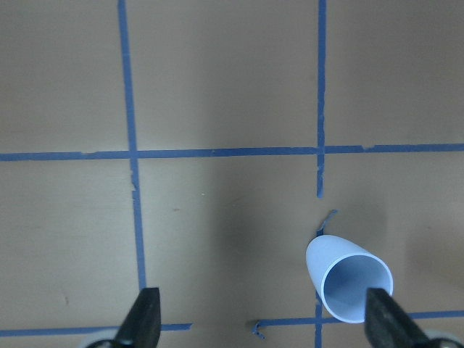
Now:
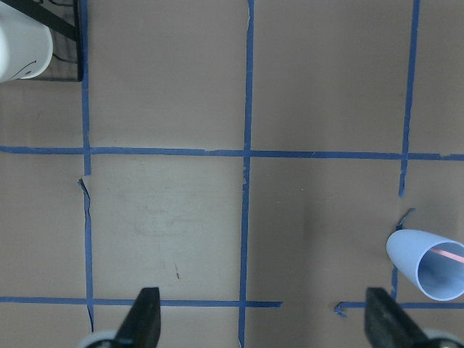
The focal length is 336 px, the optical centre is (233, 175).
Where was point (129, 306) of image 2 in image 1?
[12, 337]
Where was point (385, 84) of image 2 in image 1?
[292, 65]
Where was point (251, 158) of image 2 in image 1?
[139, 160]
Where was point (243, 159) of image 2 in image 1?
[129, 162]
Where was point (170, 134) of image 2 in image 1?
[38, 136]
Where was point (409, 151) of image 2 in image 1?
[326, 143]
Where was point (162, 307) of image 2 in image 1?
[53, 336]
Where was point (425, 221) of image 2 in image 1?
[349, 224]
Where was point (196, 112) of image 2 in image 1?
[67, 109]
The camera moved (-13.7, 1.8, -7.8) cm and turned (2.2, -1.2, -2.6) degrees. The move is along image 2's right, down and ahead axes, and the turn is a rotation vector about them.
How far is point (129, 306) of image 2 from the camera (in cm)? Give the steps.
In image 1: (12, 337)
Lens distortion: small
Without the rotation = (12, 337) rotated by (-2.2, 1.2, 2.6) degrees = (11, 341)
Shift in x = 11 - 129 = -118 px
Pixels from centre = 11 - 233 = -222 px
Depth = (focal length × move right - pixels from centre × move ahead) / shift = (336 × (-13.7) - (-222) × (-7.8)) / (-118) = (-4603.2 - 1731.6) / (-118) = -6334.8 / (-118) = 53.7 cm
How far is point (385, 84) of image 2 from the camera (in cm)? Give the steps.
In image 1: (292, 65)
Lens distortion: small
Without the rotation = (292, 65) rotated by (-2.2, 1.2, 2.6) degrees = (303, 82)
Shift in x = 303 - 385 = -82 px
Pixels from centre = 303 - 233 = 70 px
Depth = (focal length × move right - pixels from centre × move ahead) / shift = (336 × (-13.7) - 70 × (-7.8)) / (-82) = (-4603.2 - (-546)) / (-82) = -4057.2 / (-82) = 49.5 cm
